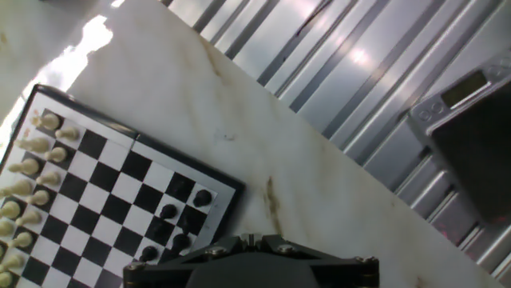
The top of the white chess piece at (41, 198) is 18 millimetres above the table.
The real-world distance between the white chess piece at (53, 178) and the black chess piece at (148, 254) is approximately 116 millimetres.
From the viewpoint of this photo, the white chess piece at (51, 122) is 338 millimetres away.
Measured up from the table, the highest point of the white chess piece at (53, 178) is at 18 millimetres.
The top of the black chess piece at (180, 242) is 18 millimetres above the table.
